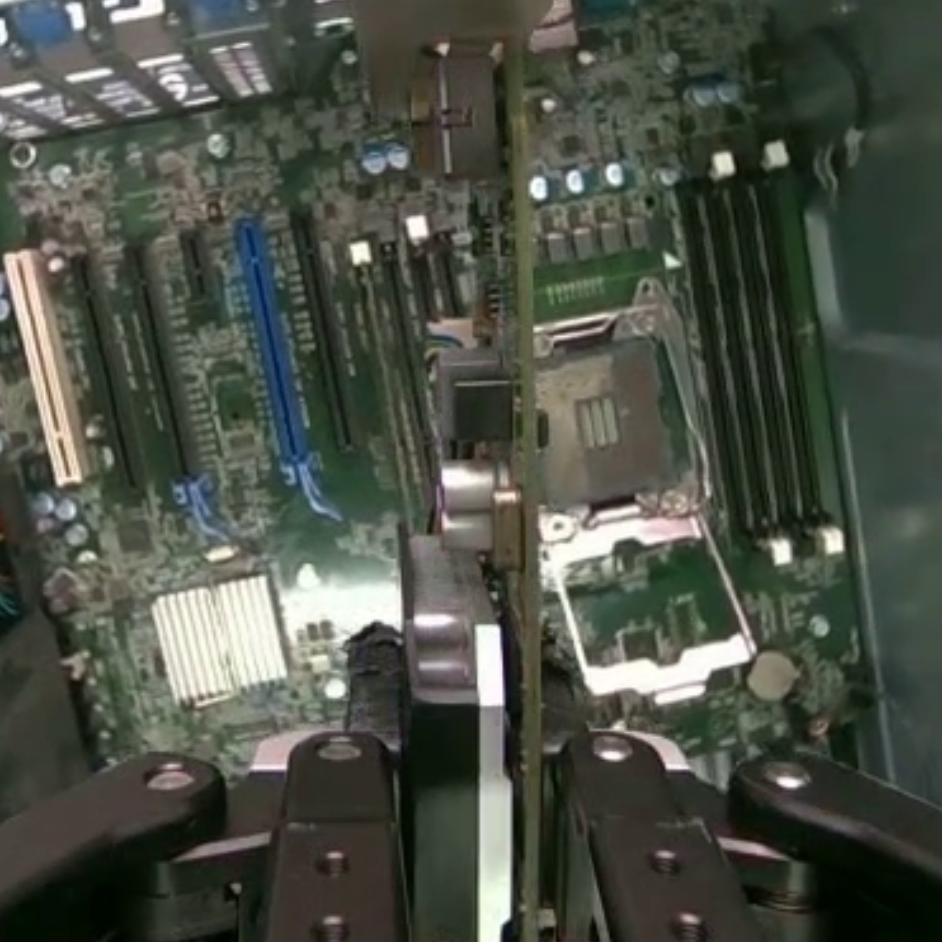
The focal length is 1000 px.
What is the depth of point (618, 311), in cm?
37.9
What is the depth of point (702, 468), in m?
0.385
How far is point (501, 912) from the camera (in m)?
0.117
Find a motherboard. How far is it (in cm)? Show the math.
Position in the image: (212, 305)
Endpoints: (38, 532), (815, 320)
Span in pixels = sqrt((815 - 38)^2 + (532 - 320)^2) = 805 px
Real span: about 30.5 cm
Depth = focal length * real span / span in pixels = 1000 * 30.5 / 805 = 37.9 cm
